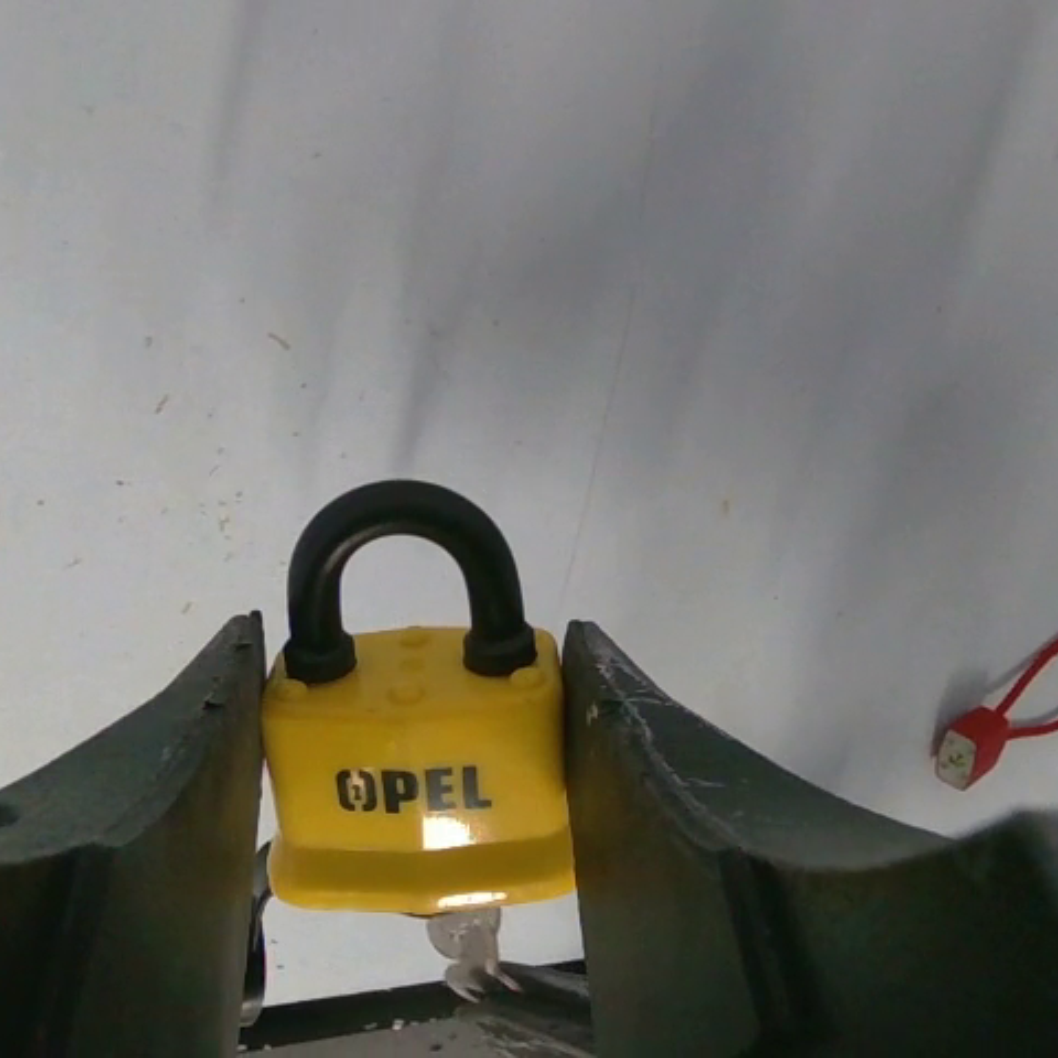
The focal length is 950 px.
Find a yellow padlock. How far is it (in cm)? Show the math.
Pixel: (406, 710)
Edge pixels: (403, 480), (423, 914)
Apparent span = √((423 − 403)² + (914 − 480)²) = 434 px
Actual span ≈ 6.2 cm
Depth = focal length × actual span / apparent span = 950 × 6.2 / 434 = 13.6 cm
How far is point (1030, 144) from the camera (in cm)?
37.3
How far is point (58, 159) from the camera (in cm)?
23.2
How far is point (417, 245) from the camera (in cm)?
27.9
